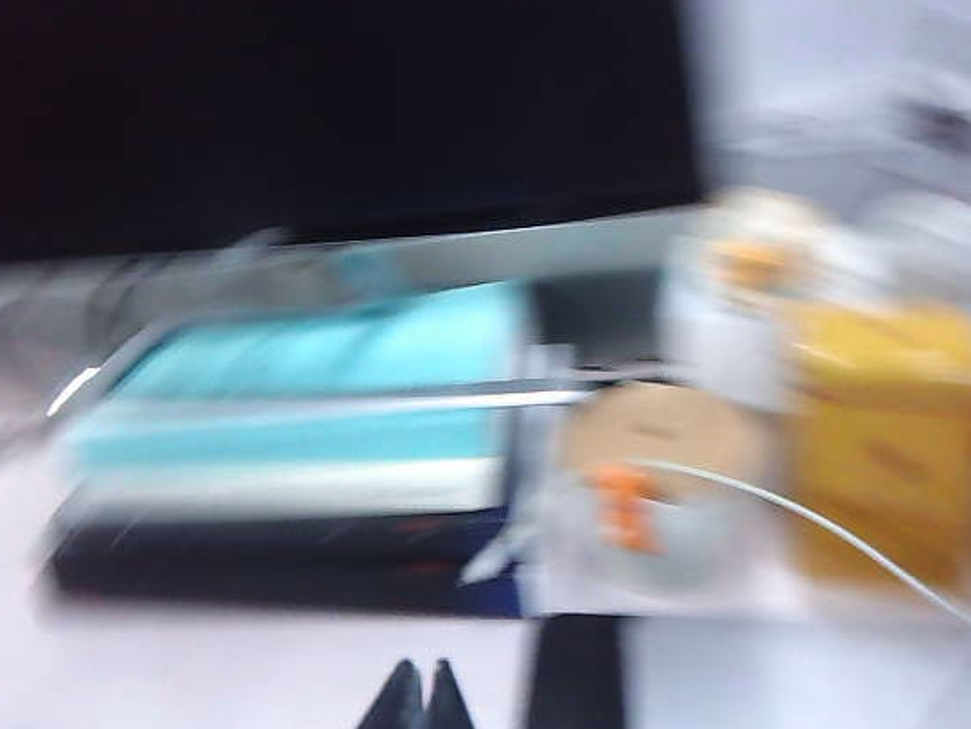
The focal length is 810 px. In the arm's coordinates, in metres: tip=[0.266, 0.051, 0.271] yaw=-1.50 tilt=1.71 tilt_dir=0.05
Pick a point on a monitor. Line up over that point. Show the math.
Monitor: pixel (282, 74)
Spot straight below the gripper: below the picture
Gap right in the picture ≈ -0.110 m
Gap up in the picture ≈ 0.373 m
Picture right, in the arm's axes = (cos(yaw), sin(yaw)) = (cos(-1.50), sin(-1.50)) = (0.071, -0.997)
Picture up, in the arm's axes = (-sin(yaw), cos(yaw)) = (0.997, 0.071)
Move = gap right × picture right + gap up × picture up = -0.110 × (0.071, -0.997) + 0.373 × (0.997, 0.071) = (0.364, 0.136) m
New position = tip + move = (0.266, 0.051) + (0.364, 0.136) = (0.630, 0.187) m
Distance to move = √(0.364² + 0.136²) = 0.389 m
Lined up before the move (within 0.02 m)? 0.389 ≥ 0.02, so no
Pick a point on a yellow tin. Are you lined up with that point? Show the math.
Yellow tin: pixel (894, 442)
Spot straight below the gripper: below the picture
Gap right in the picture ≈ 0.166 m
Gap up in the picture ≈ 0.268 m
Picture right, in the arm's axes = (cos(yaw), sin(yaw)) = (cos(-1.50), sin(-1.50)) = (0.071, -0.997)
Picture up, in the arm's axes = (-sin(yaw), cos(yaw)) = (0.997, 0.071)
Move = gap right × picture right + gap up × picture up = 0.166 × (0.071, -0.997) + 0.268 × (0.997, 0.071) = (0.279, -0.146) m
New position = tip + move = (0.266, 0.051) + (0.279, -0.146) = (0.545, -0.095) m
Distance to move = √(0.279² + (-0.146)²) = 0.315 m
Lined up (within 0.02 m)? 0.315 ≥ 0.02, so no
